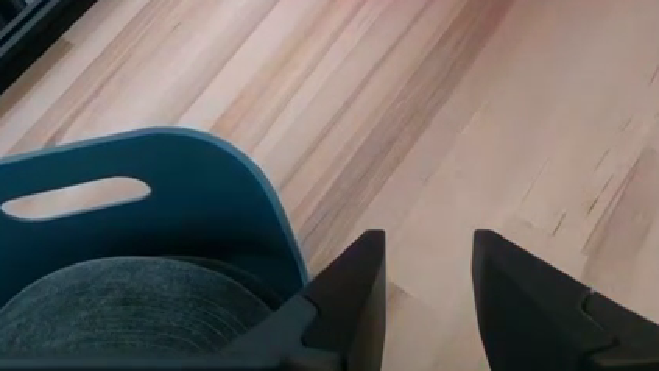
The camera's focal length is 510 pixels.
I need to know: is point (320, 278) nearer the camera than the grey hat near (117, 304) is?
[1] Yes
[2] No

[1]

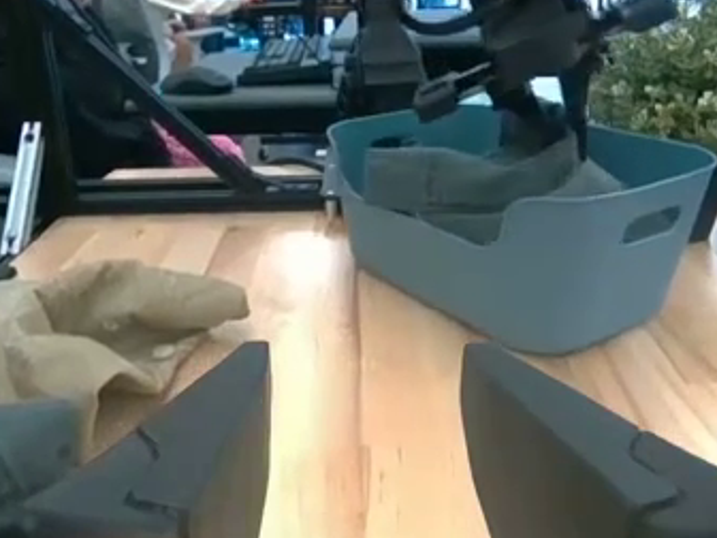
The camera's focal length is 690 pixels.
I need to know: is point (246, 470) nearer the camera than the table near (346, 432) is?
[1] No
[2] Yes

[2]

